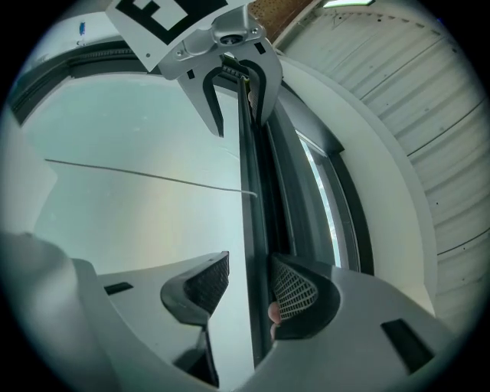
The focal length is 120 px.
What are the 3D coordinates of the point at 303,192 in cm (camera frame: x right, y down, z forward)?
(5.4, -0.4, 10.5)

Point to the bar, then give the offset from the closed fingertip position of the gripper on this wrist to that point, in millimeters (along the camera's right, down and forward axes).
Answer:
(252, 168), offset (12, -83, 14)

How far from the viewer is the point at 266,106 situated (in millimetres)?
121

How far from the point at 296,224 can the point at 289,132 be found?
112 mm

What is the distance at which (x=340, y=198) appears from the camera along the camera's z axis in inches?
22.64

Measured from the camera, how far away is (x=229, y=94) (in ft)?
1.013

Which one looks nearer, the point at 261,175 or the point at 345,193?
the point at 261,175

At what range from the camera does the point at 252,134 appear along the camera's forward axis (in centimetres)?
13.4

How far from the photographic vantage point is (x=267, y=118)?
0.137 meters

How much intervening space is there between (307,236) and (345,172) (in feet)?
2.569

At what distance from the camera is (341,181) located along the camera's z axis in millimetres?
601

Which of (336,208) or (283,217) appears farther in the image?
(336,208)

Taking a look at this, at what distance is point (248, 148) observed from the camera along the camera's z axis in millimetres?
127

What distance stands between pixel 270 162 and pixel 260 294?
13.3 cm

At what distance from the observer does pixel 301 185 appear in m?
0.107

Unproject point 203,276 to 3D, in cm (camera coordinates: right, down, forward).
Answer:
(-2.9, 5.2, 6.3)

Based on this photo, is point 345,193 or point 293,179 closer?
point 293,179

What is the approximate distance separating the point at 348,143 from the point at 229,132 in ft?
2.692
